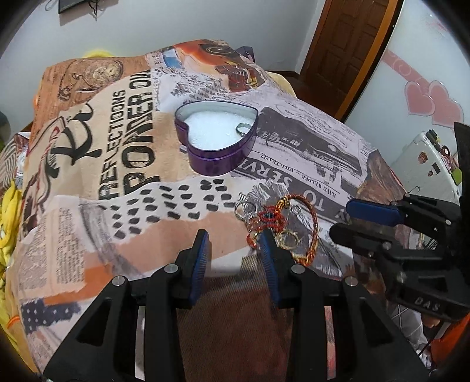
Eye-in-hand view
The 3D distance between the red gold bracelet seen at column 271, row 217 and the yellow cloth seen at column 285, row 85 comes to 474 millimetres.
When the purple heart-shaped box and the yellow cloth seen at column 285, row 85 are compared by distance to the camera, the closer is the purple heart-shaped box.
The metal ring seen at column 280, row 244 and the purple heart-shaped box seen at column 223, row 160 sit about 93 millimetres from each other.
